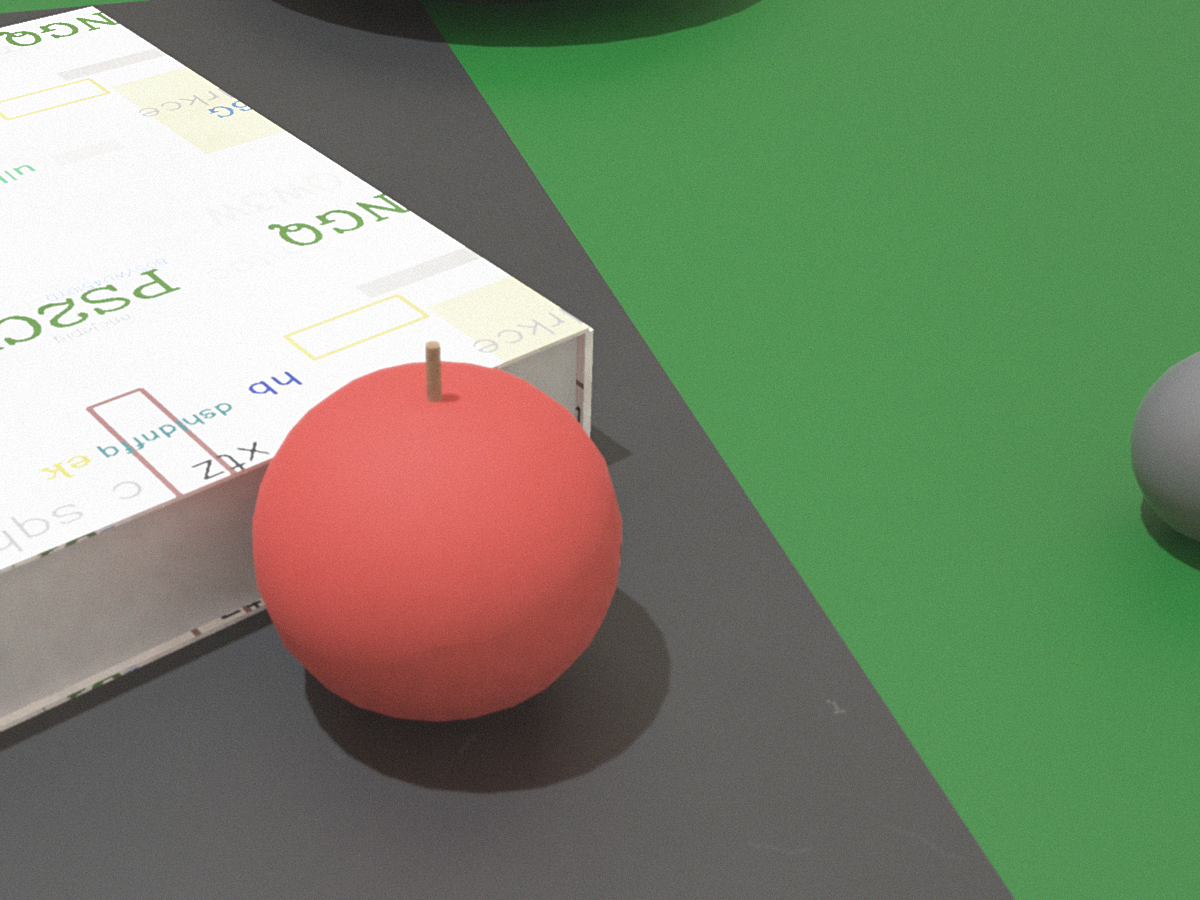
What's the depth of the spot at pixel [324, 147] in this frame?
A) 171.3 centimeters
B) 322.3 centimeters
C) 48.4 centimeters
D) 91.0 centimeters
C) 48.4 centimeters
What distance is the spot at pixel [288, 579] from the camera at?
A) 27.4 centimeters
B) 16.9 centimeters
A) 27.4 centimeters
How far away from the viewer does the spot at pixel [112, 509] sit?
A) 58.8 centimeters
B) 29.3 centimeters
B) 29.3 centimeters
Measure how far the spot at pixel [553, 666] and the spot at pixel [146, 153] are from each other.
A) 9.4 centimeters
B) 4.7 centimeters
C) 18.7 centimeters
C) 18.7 centimeters
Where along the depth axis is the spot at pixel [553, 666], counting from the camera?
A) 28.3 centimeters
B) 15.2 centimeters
A) 28.3 centimeters
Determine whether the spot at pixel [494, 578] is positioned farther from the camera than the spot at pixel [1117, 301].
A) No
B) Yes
A) No
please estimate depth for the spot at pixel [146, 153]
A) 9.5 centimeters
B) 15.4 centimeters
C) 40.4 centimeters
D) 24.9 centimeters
C) 40.4 centimeters
